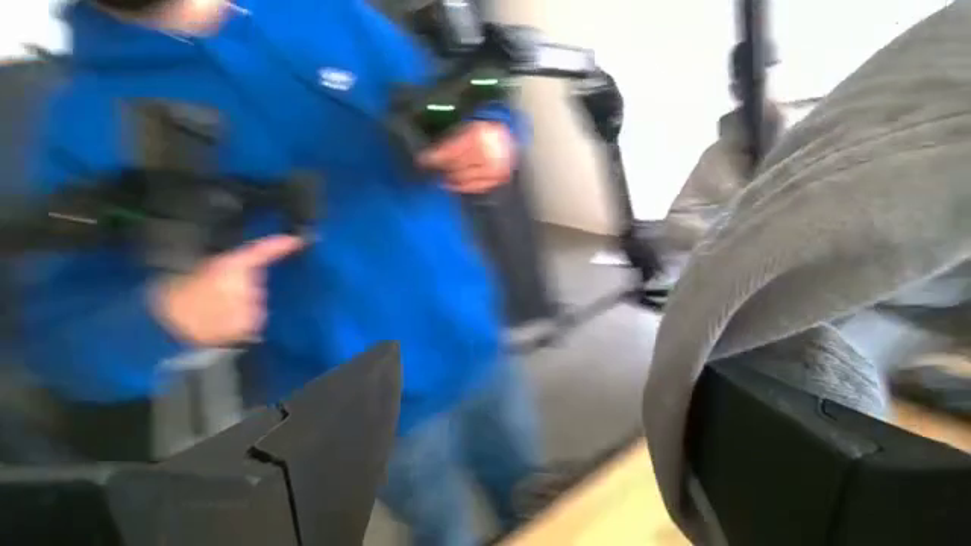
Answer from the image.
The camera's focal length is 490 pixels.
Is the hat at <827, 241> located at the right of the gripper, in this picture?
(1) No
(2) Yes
2
